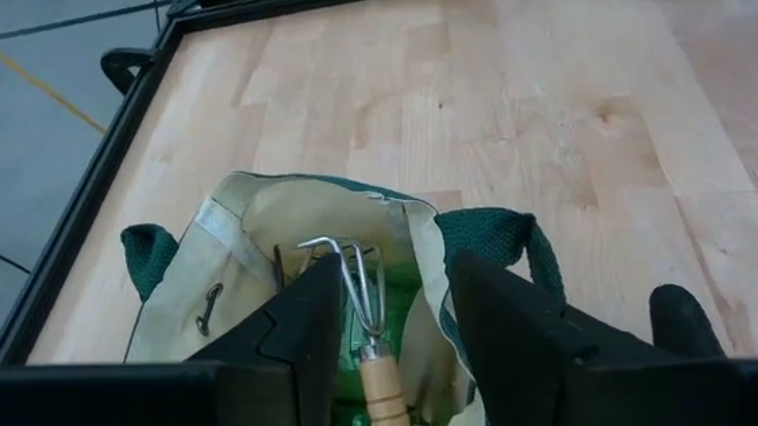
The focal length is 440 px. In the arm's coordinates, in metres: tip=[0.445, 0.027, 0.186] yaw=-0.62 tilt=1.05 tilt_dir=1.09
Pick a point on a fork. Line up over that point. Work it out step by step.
Fork: at (383, 384)
Where the gripper would land: (435, 385)
Offset right in the image ≈ -0.021 m
Offset up in the image ≈ -0.002 m
Image right, in the arm's axes = (cos(yaw), sin(yaw)) = (cos(-0.62), sin(-0.62)) = (0.814, -0.581)
Image up, in the arm's axes = (-sin(yaw), cos(yaw)) = (0.581, 0.814)
Move = offset right × image right + offset up × image up = -0.021 × (0.814, -0.581) + (-0.002) × (0.581, 0.814) = (-0.018, 0.011) m
New position = tip + move = (0.445, 0.027) + (-0.018, 0.011) = (0.427, 0.038) m
Length of the move = √((-0.018)² + 0.011²) = 0.021 m
Lined up already (within 0.02 m)? 0.021 ≥ 0.02, so no
